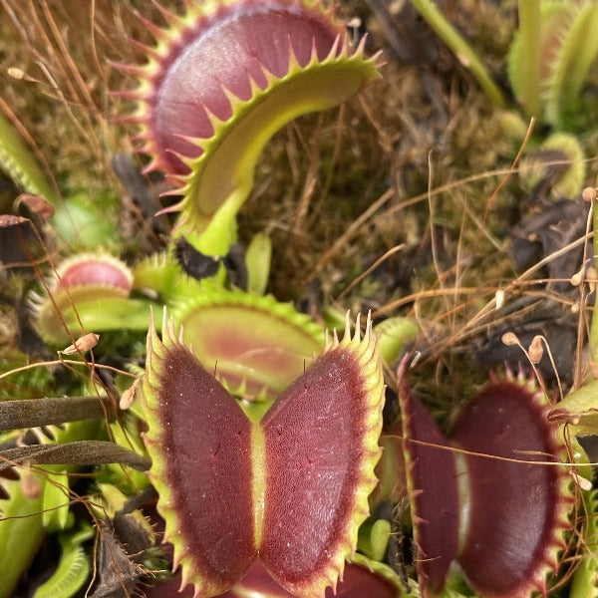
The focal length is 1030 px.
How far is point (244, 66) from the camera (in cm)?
12.9
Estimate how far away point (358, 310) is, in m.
0.148
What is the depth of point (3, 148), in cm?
14.5
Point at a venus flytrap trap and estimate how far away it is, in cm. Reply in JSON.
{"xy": [265, 465], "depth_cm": 11.9}
